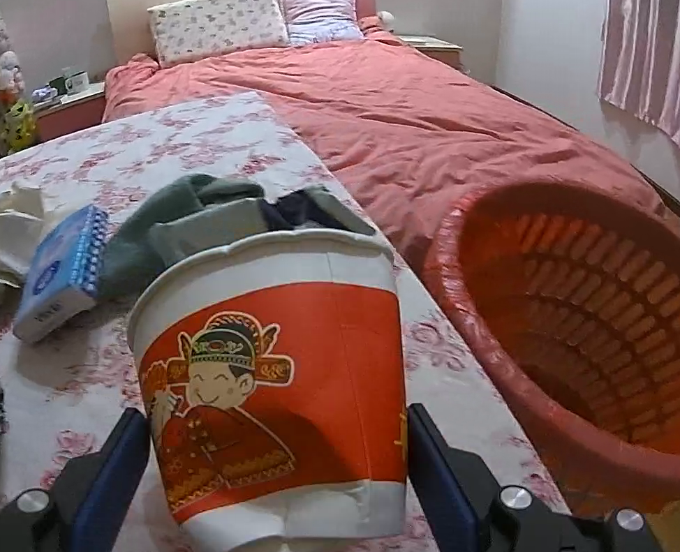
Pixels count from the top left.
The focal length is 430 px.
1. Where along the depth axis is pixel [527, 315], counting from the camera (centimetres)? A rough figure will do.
Looks like 42 cm.
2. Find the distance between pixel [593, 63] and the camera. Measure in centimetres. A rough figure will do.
209 cm from the camera.
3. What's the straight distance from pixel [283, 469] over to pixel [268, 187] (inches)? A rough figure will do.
They're about 10 in apart.
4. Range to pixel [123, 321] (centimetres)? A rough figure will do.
I'd estimate 20 cm.
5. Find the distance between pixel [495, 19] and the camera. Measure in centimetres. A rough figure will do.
Roughly 262 cm from the viewpoint.
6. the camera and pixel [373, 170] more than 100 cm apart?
no
